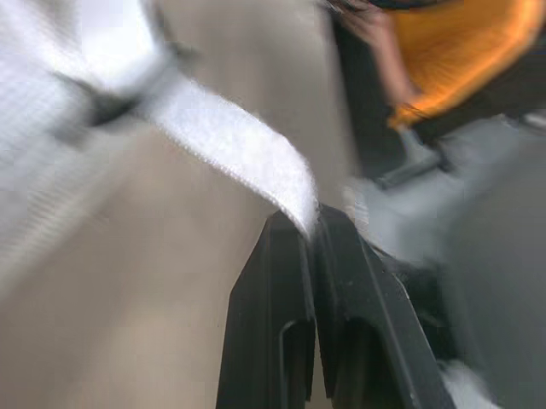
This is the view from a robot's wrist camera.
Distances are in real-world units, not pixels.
the spot at pixel <394, 297> to the spot at pixel <388, 282> dist ... 0.004 meters
white strap position in the image ... <230, 146>
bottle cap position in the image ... not in this picture
depth reading for the spot at pixel <304, 205> ... 0.073 meters
